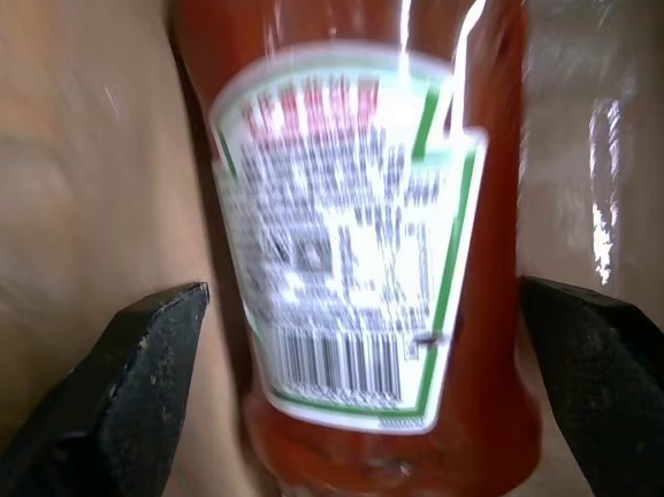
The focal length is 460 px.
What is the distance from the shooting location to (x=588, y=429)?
3.01 inches

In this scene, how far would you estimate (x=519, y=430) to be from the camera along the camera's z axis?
90 millimetres

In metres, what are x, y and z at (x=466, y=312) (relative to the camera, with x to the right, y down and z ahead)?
(0.023, 0.011, 0.079)

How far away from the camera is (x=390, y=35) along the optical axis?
66mm

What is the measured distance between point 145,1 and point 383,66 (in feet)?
0.199

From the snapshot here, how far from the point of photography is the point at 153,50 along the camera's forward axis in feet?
0.316

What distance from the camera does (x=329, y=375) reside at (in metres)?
0.081

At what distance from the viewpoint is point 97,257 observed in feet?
0.296

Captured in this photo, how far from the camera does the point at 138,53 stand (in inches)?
3.73

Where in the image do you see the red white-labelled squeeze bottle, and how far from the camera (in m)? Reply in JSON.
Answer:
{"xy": [352, 255], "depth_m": 0.073}

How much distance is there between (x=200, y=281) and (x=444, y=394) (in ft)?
0.176

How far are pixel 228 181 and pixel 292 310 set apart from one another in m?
0.026

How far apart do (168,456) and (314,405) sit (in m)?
0.027

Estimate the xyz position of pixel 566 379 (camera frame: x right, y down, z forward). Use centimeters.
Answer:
(4.2, 2.3, 8.2)

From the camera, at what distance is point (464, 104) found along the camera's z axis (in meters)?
0.071
